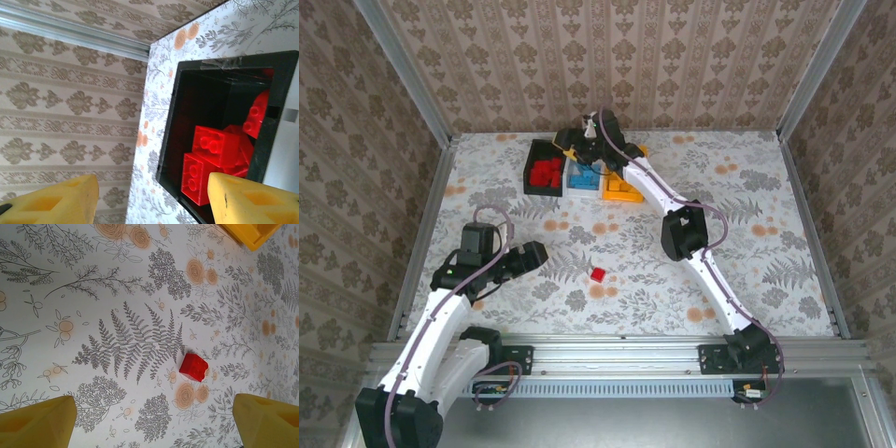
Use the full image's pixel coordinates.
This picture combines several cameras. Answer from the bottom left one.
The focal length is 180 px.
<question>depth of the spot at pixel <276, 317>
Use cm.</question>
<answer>46.7 cm</answer>
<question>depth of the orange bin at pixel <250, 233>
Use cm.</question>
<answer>31.5 cm</answer>
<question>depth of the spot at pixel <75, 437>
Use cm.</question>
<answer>18.5 cm</answer>
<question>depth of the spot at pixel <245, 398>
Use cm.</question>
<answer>8.3 cm</answer>
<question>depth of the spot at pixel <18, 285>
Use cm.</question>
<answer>15.8 cm</answer>
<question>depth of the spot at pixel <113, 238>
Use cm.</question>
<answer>20.9 cm</answer>
